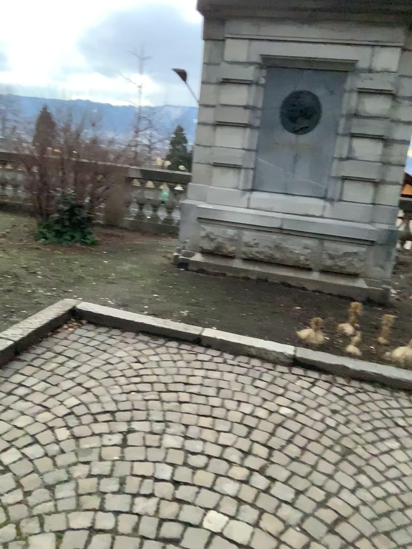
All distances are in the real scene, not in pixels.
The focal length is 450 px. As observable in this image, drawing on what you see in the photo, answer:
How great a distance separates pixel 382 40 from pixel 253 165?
1.69 m

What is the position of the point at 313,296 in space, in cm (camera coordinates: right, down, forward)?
(109, 28, 459)

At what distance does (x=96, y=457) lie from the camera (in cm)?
215

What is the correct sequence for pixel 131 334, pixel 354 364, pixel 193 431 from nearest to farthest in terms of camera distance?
pixel 193 431 < pixel 354 364 < pixel 131 334

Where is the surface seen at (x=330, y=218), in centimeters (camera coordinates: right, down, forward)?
(132, -53, 478)

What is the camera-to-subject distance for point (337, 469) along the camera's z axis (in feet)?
7.45

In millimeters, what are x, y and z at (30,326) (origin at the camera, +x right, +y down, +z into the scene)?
(-1249, 410, 3232)

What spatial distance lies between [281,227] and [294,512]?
3.30m

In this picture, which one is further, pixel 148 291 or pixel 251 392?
pixel 148 291

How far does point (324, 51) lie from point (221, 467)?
4.01 m

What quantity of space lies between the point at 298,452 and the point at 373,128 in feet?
11.4

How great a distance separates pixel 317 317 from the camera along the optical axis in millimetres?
3852

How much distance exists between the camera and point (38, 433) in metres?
2.27

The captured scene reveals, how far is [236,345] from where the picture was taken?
3418mm

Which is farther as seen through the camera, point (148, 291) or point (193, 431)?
point (148, 291)

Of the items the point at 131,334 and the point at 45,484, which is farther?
the point at 131,334

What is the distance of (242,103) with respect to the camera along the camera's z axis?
479 cm

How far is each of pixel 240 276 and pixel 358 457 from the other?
2753 mm

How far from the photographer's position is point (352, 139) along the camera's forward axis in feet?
15.0

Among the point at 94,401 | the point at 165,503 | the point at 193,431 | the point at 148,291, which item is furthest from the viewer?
the point at 148,291

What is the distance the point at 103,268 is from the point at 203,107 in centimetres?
203

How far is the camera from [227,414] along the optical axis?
262 cm

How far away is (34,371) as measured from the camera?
2842mm
